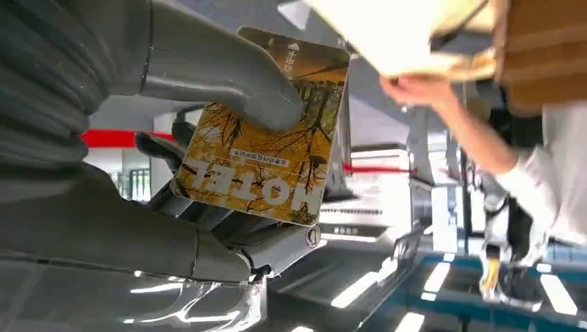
Given the spot at x=525, y=272 and the spot at x=530, y=90, return the one closer to the camera. Answer: The spot at x=530, y=90
Given the spot at x=332, y=201 and the spot at x=570, y=94, return the one closer to the camera. Answer: The spot at x=570, y=94
I'm wondering how far the spot at x=565, y=89 is from the spot at x=533, y=98. I need it in inches. Answer: 0.7 inches
What distance is the spot at x=565, y=89 from the camera at? I need it in inches. Answer: 7.9 inches
Please report the distance between the lens and the spot at x=532, y=87. I need it in inches. Answer: 8.2 inches
